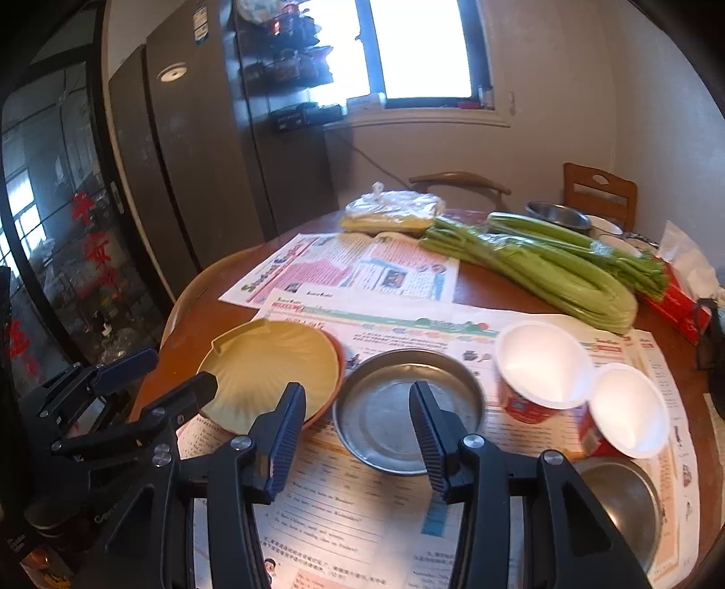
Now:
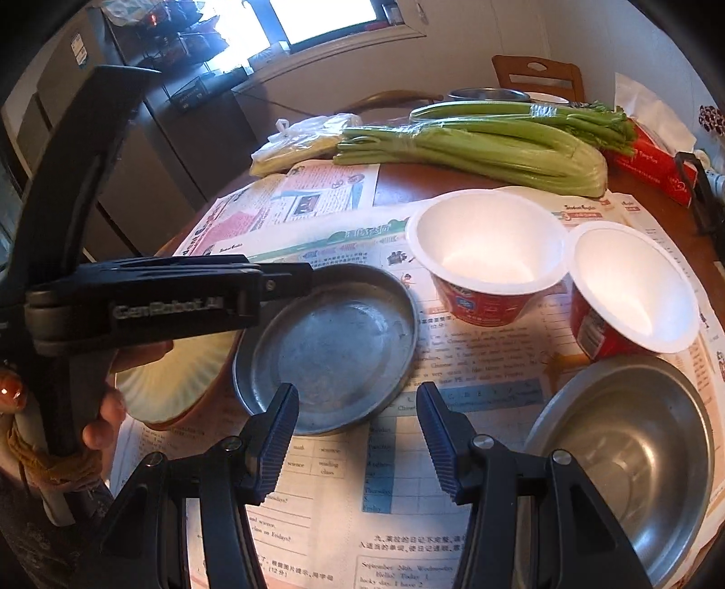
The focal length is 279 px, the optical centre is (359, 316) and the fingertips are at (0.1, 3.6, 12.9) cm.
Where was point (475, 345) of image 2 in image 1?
[515, 433]
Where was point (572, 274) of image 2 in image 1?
[589, 400]
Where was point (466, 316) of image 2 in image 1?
[515, 413]
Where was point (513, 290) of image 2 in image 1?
[549, 403]
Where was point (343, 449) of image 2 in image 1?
[414, 488]
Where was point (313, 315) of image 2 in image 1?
[401, 383]
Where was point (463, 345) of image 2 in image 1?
[508, 432]
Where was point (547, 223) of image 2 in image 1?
[583, 360]
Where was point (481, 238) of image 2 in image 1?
[534, 358]
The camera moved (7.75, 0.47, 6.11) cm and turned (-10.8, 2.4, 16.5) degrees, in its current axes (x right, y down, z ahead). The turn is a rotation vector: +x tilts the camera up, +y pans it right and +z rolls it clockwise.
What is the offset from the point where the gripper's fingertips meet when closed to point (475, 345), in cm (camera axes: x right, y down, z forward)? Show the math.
In image 1: (515, 433)
Lens distortion: too large to triangulate
Estimated depth ≈ 16.5 cm
Right of the camera ≈ 7.3 cm
Down from the camera ≈ 1.8 cm
Offset = (right, down, depth) - fingertips = (7.3, 1.8, 16.5) - (0.1, 3.6, 12.9) = (7.2, -1.8, 3.6) cm
Between the fingers? no
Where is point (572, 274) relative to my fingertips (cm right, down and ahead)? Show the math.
In image 1: (589, 400)
Lens distortion: too large to triangulate
Estimated depth ≈ 11.4 cm
Right of the camera ≈ 11.2 cm
Down from the camera ≈ -2.3 cm
Offset = (right, down, depth) - fingertips = (11.2, -2.3, 11.4) - (0.1, 3.6, 12.9) = (11.1, -5.9, -1.5) cm
Between the fingers? no
